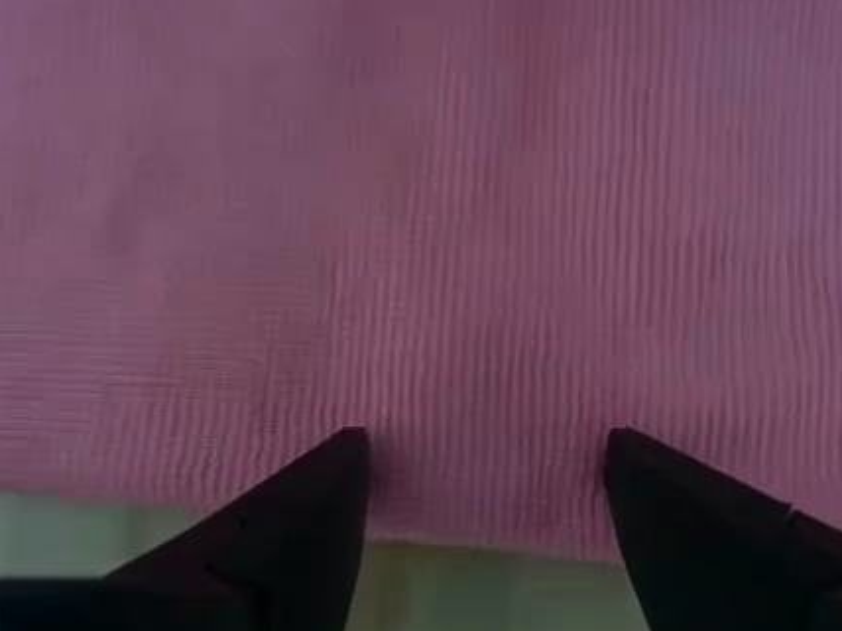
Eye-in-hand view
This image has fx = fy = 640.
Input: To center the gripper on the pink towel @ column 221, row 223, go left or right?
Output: left
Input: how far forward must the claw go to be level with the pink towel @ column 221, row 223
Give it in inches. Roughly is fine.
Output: 1
